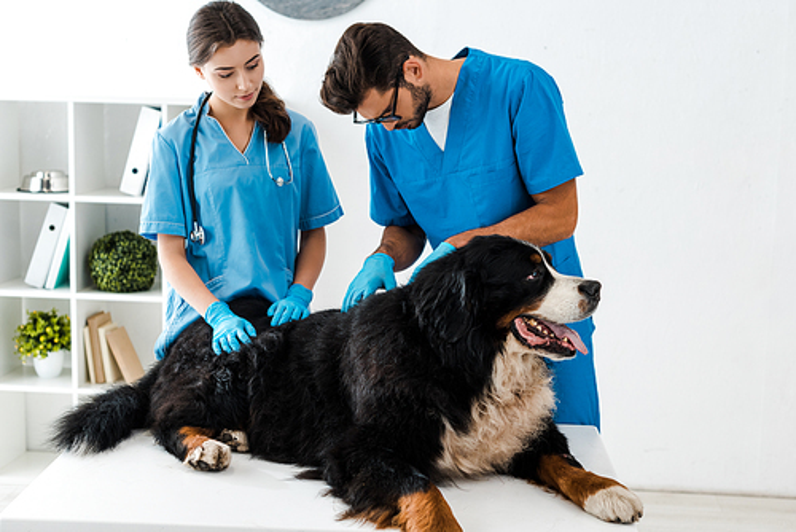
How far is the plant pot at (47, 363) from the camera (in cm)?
331.1
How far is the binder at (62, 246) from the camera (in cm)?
317.4
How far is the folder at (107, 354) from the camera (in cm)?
321.7
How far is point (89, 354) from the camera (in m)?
3.191
